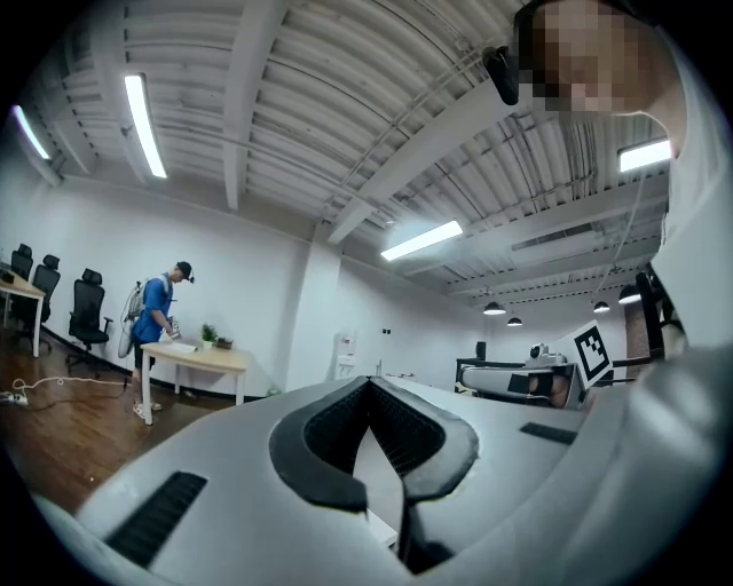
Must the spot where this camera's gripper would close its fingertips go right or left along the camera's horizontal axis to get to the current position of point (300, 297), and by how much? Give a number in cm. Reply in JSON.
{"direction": "left", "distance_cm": 100.5}

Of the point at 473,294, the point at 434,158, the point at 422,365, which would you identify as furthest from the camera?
the point at 473,294

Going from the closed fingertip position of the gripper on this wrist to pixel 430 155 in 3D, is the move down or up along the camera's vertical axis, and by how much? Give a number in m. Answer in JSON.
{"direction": "up", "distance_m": 1.223}

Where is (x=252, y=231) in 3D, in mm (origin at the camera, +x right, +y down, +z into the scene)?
(-1796, -940, 2303)

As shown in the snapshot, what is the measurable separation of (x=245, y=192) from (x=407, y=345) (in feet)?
14.13

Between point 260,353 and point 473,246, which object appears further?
point 473,246

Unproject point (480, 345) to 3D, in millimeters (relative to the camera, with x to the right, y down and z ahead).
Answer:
(2409, 1142, 3250)

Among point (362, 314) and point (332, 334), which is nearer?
point (332, 334)

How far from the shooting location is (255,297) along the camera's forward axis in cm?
224.9

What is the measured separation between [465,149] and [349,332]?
2879 millimetres

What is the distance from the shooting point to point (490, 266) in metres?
3.53

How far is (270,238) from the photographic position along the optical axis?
247.1 cm

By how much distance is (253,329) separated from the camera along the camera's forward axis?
2.17m

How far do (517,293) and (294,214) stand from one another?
615.9cm

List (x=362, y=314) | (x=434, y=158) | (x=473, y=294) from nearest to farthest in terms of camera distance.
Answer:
(x=434, y=158) → (x=362, y=314) → (x=473, y=294)

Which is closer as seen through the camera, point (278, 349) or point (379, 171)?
point (379, 171)

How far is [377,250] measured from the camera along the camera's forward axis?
11.918ft

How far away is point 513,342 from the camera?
173.54 inches

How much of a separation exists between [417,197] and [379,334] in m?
2.56

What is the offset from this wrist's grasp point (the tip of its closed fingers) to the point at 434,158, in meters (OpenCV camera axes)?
(0.562, -1.209, 1.104)

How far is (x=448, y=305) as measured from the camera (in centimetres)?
499.7

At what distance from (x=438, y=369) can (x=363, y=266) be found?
11.288 ft

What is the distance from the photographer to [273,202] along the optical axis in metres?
2.42

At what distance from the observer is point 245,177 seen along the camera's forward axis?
1.85 meters

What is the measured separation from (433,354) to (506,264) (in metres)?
2.88

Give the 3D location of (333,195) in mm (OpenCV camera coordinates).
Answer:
(-491, -1384, 2239)

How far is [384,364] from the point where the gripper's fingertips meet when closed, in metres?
3.58
